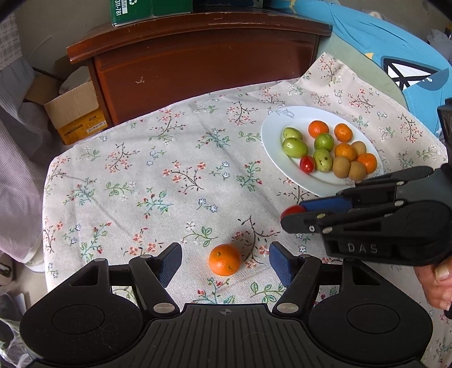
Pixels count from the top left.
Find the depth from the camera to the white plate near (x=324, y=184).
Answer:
24.9 cm
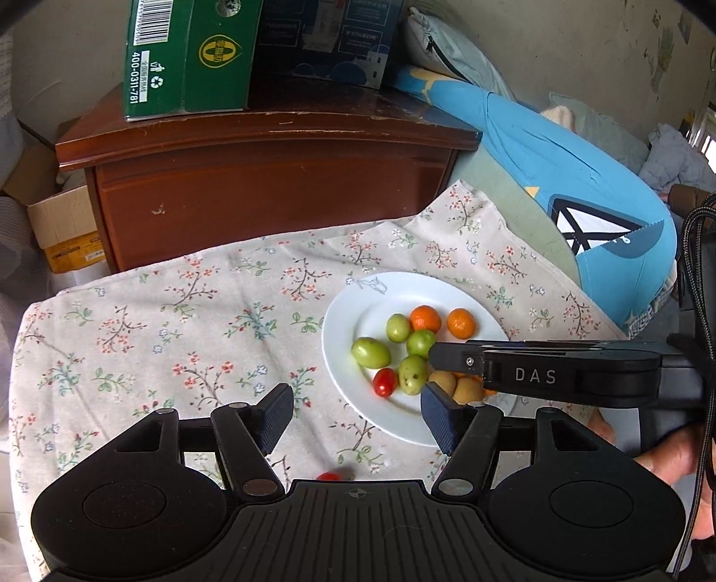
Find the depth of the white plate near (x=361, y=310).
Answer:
34.0 cm
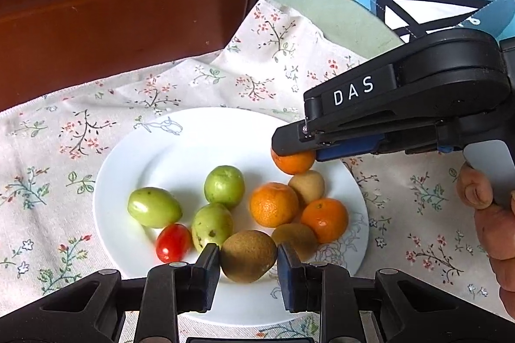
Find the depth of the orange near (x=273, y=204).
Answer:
21.3 cm
